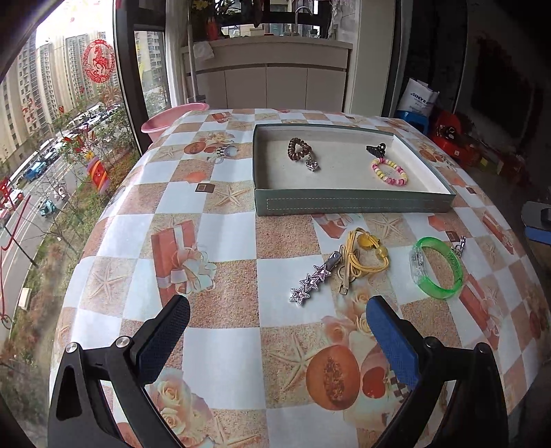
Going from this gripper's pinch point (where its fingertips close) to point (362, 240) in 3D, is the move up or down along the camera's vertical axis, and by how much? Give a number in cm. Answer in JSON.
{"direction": "up", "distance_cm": 3.0}

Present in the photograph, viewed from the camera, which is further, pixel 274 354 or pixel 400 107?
pixel 400 107

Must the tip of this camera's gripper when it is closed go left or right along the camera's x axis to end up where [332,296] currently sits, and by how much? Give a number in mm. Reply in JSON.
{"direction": "right", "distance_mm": 48}

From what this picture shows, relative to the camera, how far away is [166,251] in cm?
19.8

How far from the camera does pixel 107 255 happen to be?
0.182 metres

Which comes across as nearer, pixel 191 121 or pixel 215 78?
pixel 191 121

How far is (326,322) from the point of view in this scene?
16.0 cm

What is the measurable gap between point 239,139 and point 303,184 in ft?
0.640

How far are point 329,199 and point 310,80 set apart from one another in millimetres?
1460

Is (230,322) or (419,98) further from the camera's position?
(419,98)

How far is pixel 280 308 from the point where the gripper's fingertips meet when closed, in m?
0.045

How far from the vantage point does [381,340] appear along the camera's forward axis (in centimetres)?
8.4

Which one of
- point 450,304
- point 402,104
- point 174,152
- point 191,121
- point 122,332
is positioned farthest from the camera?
point 402,104

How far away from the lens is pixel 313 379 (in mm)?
129

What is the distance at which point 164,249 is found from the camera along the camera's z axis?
7.79 inches

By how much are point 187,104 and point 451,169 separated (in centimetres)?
132.9

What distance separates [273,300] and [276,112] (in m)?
0.519

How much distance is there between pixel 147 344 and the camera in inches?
2.49

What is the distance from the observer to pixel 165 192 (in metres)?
0.258

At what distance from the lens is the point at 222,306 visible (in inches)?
6.59

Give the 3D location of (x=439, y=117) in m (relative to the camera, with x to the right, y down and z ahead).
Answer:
(1.495, -1.097, 1.308)

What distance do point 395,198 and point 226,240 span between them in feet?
0.663

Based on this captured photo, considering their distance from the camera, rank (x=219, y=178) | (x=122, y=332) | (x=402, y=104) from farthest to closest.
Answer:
(x=402, y=104)
(x=219, y=178)
(x=122, y=332)

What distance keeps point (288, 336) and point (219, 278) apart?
8.0cm

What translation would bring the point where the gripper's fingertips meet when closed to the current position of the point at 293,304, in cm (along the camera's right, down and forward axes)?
(1.4, 2.2, 4.0)

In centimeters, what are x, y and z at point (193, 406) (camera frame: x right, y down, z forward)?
(-6.2, 12.5, 10.9)

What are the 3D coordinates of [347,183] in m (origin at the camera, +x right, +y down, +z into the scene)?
(0.097, -0.073, 0.279)
